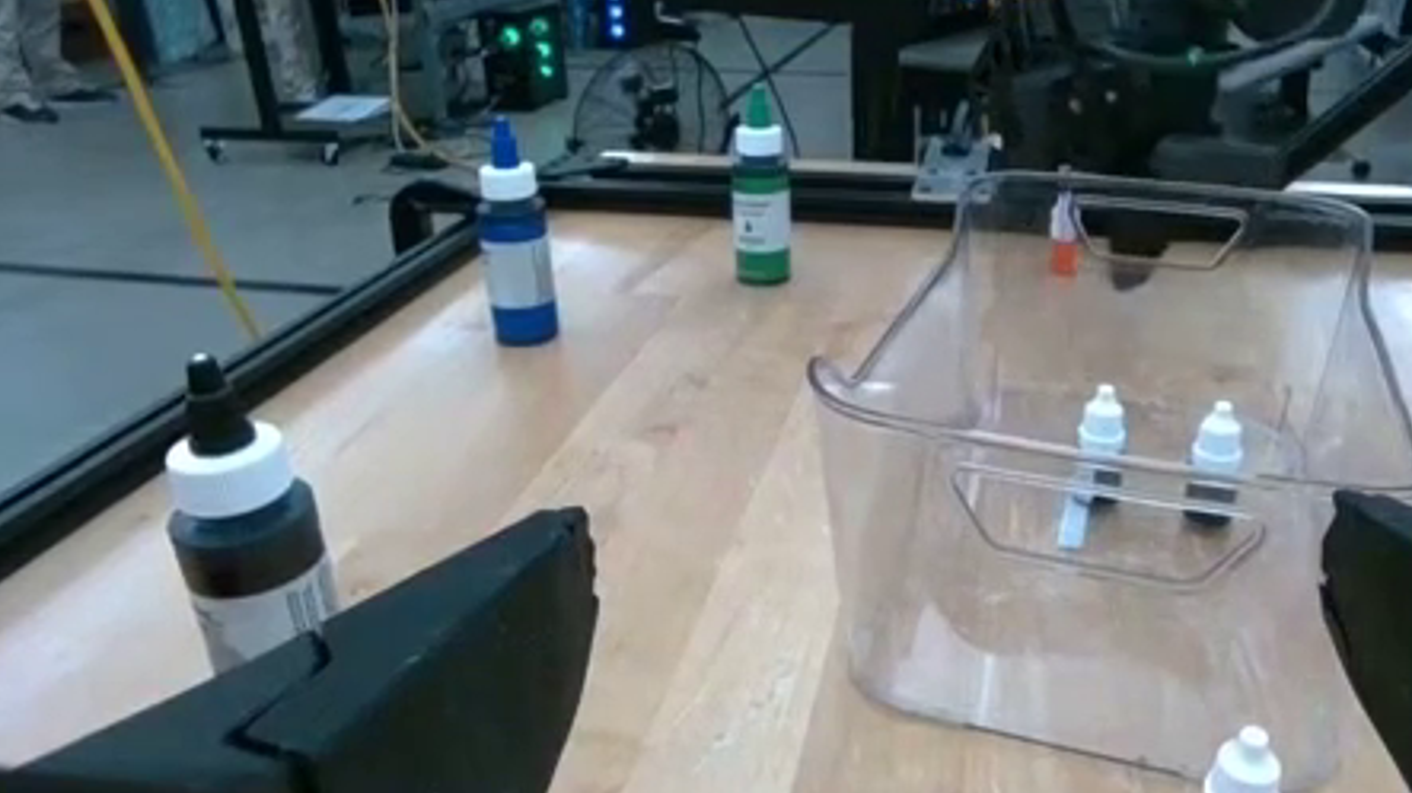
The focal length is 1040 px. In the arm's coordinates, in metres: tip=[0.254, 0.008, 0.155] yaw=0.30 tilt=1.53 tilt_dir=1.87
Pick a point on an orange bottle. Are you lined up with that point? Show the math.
Orange bottle: pixel (1241, 785)
Where the gripper would land, going straight down: below the image
Gap right in the image ≈ 0.079 m
Gap up in the image ≈ 0.085 m
Image right, in the arm's axes = (cos(yaw), sin(yaw)) = (cos(0.30), sin(0.30)) = (0.955, 0.296)
Image up, in the arm's axes = (-sin(yaw), cos(yaw)) = (-0.296, 0.955)
Move = gap right × image right + gap up × image up = 0.079 × (0.955, 0.296) + 0.085 × (-0.296, 0.955) = (0.050, 0.105) m
Target = tip + move = (0.254, 0.008) + (0.050, 0.105) = (0.304, 0.113) m
Distance to move = √(0.050² + 0.105²) = 0.116 m
Lined up (within 0.02 m)? 0.116 ≥ 0.02, so no
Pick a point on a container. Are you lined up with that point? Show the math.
Container: pixel (1126, 648)
Where the gripper would land, going straight down: below the image
Gap right in the image ≈ 0.065 m
Gap up in the image ≈ 0.135 m
Image right, in the arm's axes = (cos(yaw), sin(yaw)) = (cos(0.30), sin(0.30)) = (0.955, 0.296)
Image up, in the arm's axes = (-sin(yaw), cos(yaw)) = (-0.296, 0.955)
Move = gap right × image right + gap up × image up = 0.065 × (0.955, 0.296) + 0.135 × (-0.296, 0.955) = (0.022, 0.148) m
Target = tip + move = (0.254, 0.008) + (0.022, 0.148) = (0.276, 0.156) m
Distance to move = √(0.022² + 0.148²) = 0.150 m
Lined up (within 0.02 m)? 0.150 ≥ 0.02, so no
